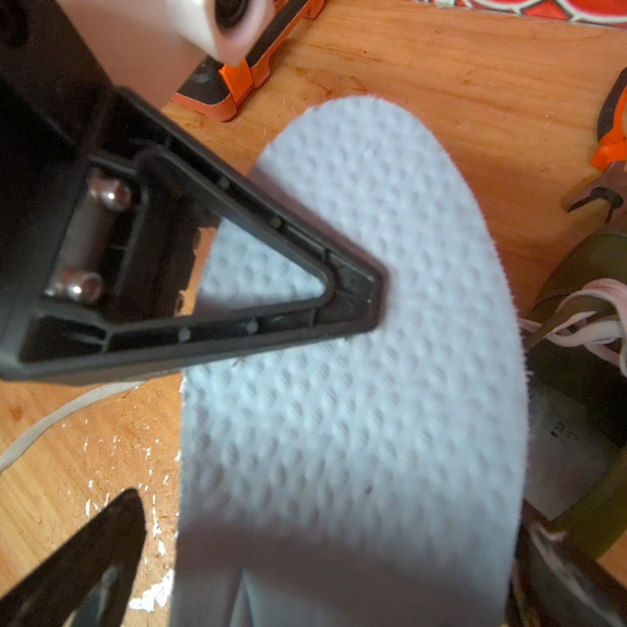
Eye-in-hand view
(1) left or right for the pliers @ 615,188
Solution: Right, I think.
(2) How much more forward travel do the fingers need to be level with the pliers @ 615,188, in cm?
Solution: The pliers @ 615,188: 21.1 cm.
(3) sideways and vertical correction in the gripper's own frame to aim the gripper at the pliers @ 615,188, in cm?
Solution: The gripper should go 22.1 cm to the right and 4.4 cm up.
